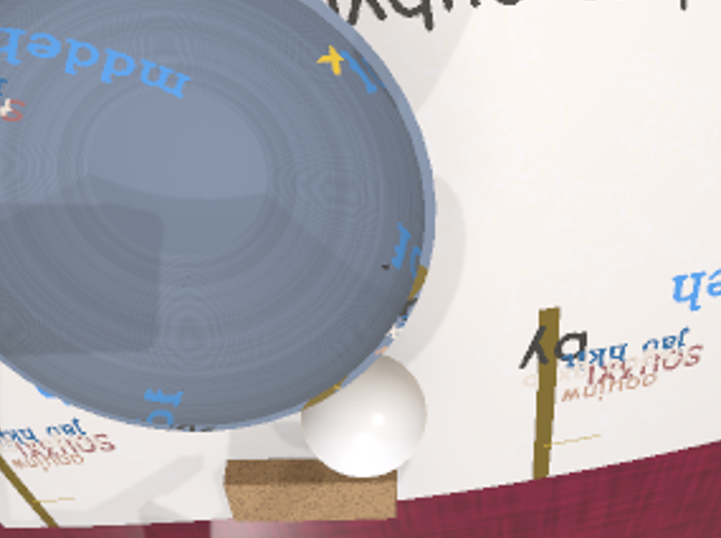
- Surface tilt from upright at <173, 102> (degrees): 89
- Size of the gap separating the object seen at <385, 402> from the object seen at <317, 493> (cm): 2.5
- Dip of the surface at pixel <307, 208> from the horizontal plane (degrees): 31
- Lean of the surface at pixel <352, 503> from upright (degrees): 90
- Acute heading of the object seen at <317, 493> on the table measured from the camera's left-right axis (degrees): 1
